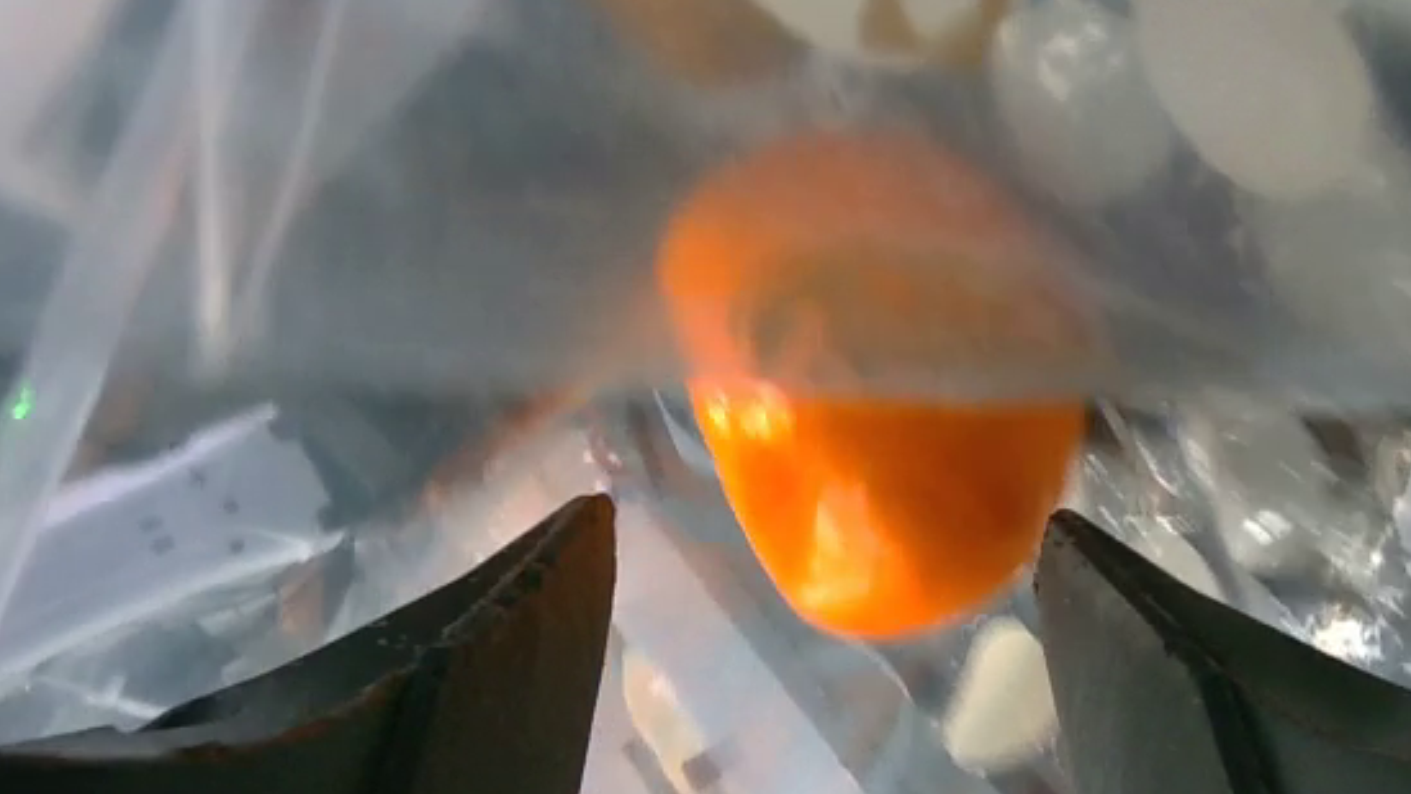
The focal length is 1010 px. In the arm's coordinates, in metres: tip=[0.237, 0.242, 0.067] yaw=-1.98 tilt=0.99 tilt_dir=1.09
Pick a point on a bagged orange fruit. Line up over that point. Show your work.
Bagged orange fruit: pixel (882, 430)
Spot straight below the gripper: (815, 519)
Offset right in the image ~ -0.001 m
Offset up in the image ~ 0.010 m
Image right, in the arm's axes = (cos(yaw), sin(yaw)) = (cos(-1.98), sin(-1.98)) = (-0.398, -0.917)
Image up, in the arm's axes = (-sin(yaw), cos(yaw)) = (0.917, -0.398)
Move = offset right * image right + offset up * image up = -0.001 * (-0.398, -0.917) + 0.010 * (0.917, -0.398) = (0.010, -0.003) m
Goal = tip + move = (0.237, 0.242) + (0.010, -0.003) = (0.247, 0.239) m
Length of the move = sqrt(0.010**2 + (-0.003)**2) = 0.010 m
Lined up before the move (within 0.02 m)? 0.010 < 0.02, so yes
